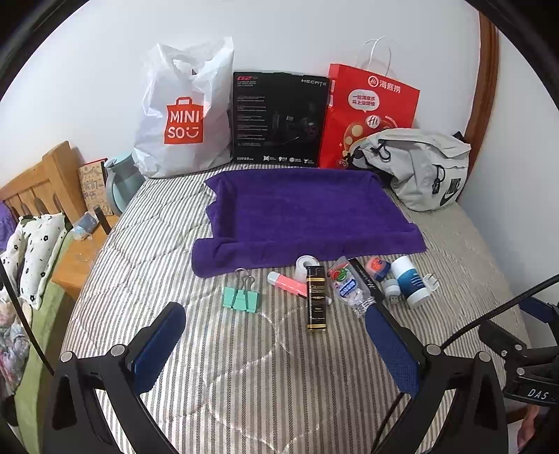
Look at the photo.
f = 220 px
how far away is the bed located at (x=245, y=384) from the camera in this shot
Roughly is fine.
roughly 189 mm
is pixel (x=275, y=420) nearer to camera compared to the black-and-gold rectangular lighter located at (x=317, y=297)
yes
In this picture, how far from the camera is pixel (x=264, y=387)? Roughly is fine.
roughly 188 mm
